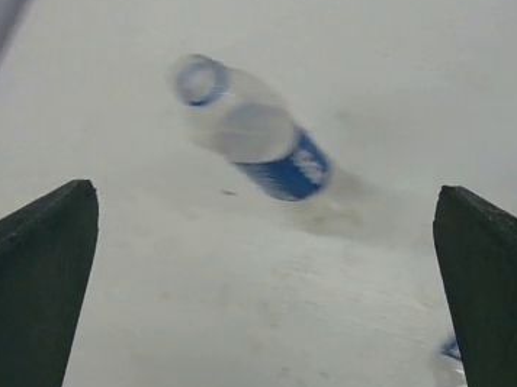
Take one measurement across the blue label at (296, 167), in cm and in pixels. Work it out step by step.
True size ≈ 5.2 cm
Edges: (261, 186), (322, 154)
Apparent size = √((322 − 261)² + (186 − 154)²) = 69 px
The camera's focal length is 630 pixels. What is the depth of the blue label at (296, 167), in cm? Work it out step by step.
Distance = focal length × true size / apparent size = 630 × 5.2 / 69 = 47.5 cm
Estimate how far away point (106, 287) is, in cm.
60.4
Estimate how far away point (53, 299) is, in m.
0.119
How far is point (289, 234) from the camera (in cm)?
55.6
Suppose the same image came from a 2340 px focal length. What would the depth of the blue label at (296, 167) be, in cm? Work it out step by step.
Distance = focal length × true size / apparent size = 2340 × 5.2 / 69 = 176.3 cm
